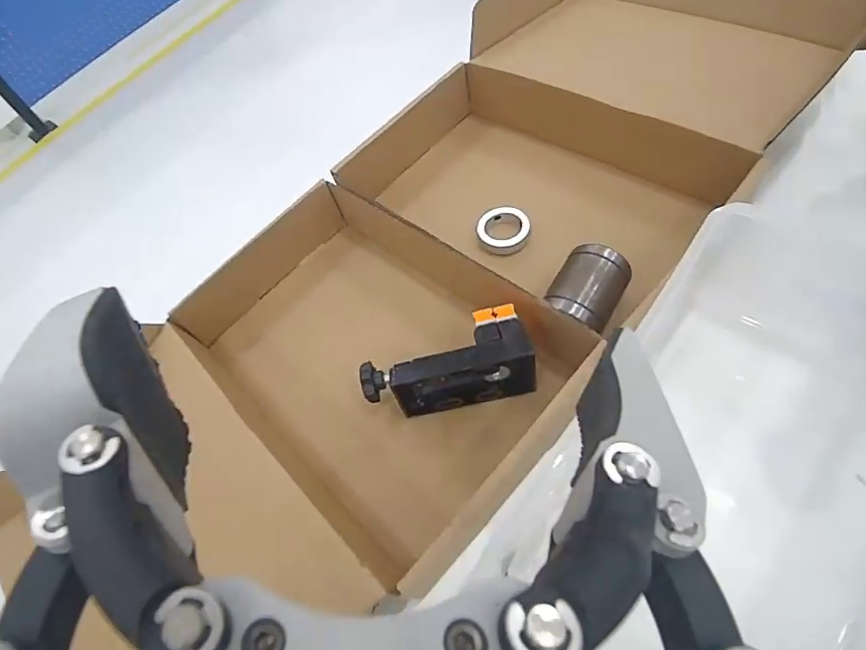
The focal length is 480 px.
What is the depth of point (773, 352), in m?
0.34
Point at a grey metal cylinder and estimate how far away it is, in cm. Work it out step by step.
Location: (593, 280)
Opposite edges: (562, 267), (619, 298)
Size in pixels = sqrt((619 - 562)^2 + (298 - 267)^2) = 65 px
True size: about 4.8 cm
Distance = focal length * true size / size in pixels = 480 * 4.8 / 65 = 35.4 cm
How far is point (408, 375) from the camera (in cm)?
34.4
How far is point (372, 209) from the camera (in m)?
0.45
